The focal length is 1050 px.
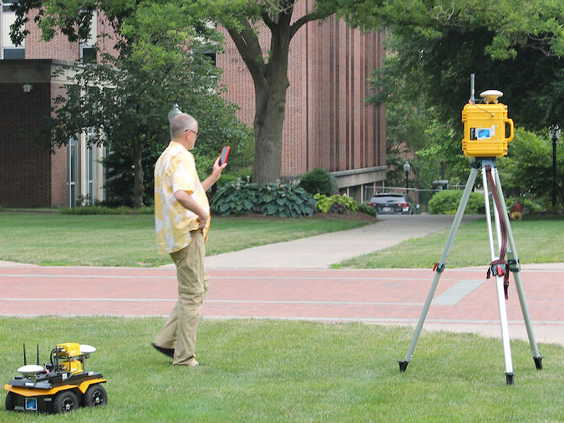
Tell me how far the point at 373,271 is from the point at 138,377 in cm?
832

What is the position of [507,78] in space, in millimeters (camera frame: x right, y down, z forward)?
(6872, -4059, 31727)

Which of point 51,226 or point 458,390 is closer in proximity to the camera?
point 458,390

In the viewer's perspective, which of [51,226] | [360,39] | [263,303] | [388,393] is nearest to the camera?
[388,393]

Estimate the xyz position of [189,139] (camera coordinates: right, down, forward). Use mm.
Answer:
(-668, -521, 7549)

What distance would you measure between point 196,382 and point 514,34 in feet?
72.2

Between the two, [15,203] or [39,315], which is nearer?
[39,315]

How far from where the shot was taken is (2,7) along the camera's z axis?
52.5 m

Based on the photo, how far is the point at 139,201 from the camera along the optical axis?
3624 cm

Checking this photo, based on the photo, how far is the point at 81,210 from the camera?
3373 centimetres

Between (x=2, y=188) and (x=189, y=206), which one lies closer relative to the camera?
(x=189, y=206)

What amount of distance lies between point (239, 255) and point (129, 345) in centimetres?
948

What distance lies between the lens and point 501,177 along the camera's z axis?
44346 millimetres

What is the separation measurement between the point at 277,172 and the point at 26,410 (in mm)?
25081

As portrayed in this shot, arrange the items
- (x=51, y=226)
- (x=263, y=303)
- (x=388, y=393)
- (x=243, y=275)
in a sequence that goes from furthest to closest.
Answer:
(x=51, y=226) > (x=243, y=275) > (x=263, y=303) > (x=388, y=393)

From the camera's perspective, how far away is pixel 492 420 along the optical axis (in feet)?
18.9

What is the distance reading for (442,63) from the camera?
34.4 m

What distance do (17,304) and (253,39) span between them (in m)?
20.2

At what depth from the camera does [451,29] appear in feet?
106

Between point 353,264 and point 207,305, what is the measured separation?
4907 mm

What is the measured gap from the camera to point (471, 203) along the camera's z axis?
1794 inches

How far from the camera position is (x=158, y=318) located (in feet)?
33.2

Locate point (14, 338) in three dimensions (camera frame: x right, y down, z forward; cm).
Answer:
(-223, 106, 878)
